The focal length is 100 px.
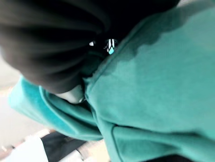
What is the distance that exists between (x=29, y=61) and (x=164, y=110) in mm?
86

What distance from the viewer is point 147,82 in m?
0.07

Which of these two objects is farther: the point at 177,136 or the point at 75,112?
the point at 75,112

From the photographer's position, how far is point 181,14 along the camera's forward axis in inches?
2.61

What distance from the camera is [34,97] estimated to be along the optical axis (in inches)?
3.74

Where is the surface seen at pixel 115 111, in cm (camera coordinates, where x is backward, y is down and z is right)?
(-8.0, 2.0, 0.9)

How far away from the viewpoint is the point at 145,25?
0.251 feet

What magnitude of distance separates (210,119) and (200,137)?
14mm

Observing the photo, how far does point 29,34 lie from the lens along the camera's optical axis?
0.04 metres

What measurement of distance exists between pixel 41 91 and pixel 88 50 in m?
0.06

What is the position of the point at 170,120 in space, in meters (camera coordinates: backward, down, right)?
(-0.066, 0.023, 0.043)

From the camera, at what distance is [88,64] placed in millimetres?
98

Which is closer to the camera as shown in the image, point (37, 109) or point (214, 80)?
point (214, 80)

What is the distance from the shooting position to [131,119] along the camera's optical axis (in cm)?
7.6

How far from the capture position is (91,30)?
6.2 centimetres

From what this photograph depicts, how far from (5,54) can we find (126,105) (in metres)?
0.08

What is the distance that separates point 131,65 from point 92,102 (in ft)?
0.14

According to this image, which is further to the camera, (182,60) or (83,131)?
(83,131)

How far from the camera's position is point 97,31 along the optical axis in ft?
0.22

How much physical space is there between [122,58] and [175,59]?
34mm

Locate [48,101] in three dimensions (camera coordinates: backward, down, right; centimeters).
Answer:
(-8.9, 1.4, -5.0)
